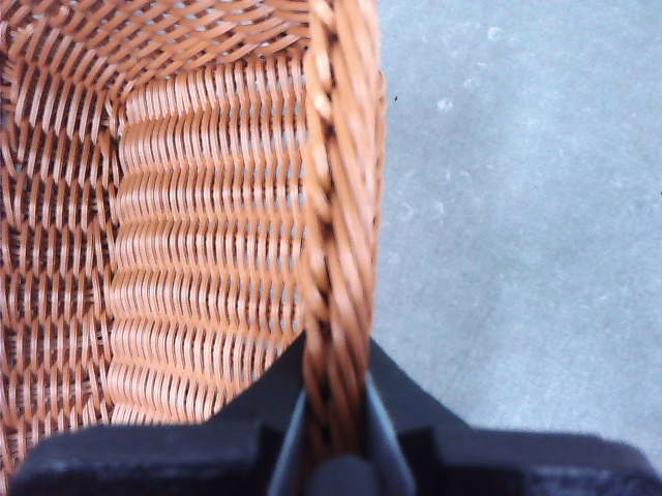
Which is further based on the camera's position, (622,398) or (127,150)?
(622,398)

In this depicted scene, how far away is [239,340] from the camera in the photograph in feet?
0.693

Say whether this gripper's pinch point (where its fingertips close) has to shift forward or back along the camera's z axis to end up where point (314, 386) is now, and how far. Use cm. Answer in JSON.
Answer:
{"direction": "back", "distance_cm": 3.5}

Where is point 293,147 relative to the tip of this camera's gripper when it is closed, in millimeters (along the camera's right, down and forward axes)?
(-20, -70, 75)

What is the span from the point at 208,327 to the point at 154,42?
0.138 meters

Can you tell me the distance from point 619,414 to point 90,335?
0.342 meters

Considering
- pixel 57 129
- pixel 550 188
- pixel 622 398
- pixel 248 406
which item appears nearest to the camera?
pixel 248 406

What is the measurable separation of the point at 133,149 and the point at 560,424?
322mm

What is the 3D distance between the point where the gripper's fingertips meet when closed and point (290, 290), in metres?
0.070

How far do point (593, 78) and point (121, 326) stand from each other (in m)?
0.405

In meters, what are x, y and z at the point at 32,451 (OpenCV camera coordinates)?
(-0.035, 0.024, 0.053)

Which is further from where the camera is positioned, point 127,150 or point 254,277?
point 127,150

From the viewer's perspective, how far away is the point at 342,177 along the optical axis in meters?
0.097

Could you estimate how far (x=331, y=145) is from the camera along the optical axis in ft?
0.327

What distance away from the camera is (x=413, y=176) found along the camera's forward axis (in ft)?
1.193

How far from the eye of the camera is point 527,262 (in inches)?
13.72

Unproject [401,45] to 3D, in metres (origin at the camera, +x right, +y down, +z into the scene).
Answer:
(0.053, -0.170, 0.397)

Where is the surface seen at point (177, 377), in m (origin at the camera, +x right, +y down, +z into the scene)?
(-0.079, 0.064, 0.227)

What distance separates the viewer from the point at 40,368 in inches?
9.43

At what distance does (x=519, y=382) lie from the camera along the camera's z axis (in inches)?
12.84

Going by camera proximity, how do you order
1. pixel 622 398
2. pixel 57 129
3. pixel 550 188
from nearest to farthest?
1. pixel 57 129
2. pixel 622 398
3. pixel 550 188

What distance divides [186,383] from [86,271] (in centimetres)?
8.9

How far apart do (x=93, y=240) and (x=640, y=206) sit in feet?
1.267

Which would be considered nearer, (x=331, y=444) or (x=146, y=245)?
(x=331, y=444)

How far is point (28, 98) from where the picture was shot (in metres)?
0.228

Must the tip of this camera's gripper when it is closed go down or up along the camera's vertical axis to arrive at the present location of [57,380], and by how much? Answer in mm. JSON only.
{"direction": "down", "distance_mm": 44}

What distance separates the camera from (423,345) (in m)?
0.329
